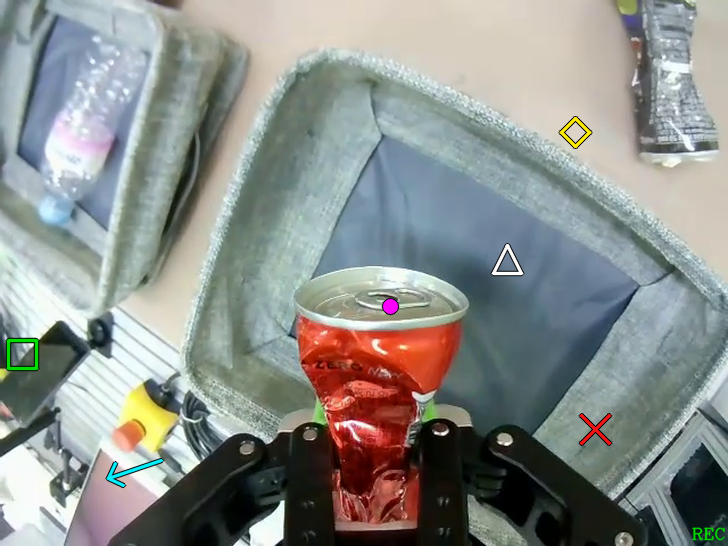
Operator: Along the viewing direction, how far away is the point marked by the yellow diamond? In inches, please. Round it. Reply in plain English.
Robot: Approximately 9 in.
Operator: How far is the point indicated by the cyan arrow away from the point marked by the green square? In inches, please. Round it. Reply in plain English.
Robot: About 13 in apart.
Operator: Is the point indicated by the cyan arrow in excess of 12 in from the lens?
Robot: Yes.
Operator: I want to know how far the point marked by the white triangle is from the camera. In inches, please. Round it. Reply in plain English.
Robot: It's about 10 in away.
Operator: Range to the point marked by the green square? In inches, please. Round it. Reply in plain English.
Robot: It's about 24 in away.
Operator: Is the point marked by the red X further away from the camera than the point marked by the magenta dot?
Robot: Yes.
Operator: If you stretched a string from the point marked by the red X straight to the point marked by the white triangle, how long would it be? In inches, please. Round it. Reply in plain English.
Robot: Looks like 6 in.
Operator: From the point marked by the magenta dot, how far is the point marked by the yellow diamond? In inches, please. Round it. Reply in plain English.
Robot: Roughly 8 in in a straight line.
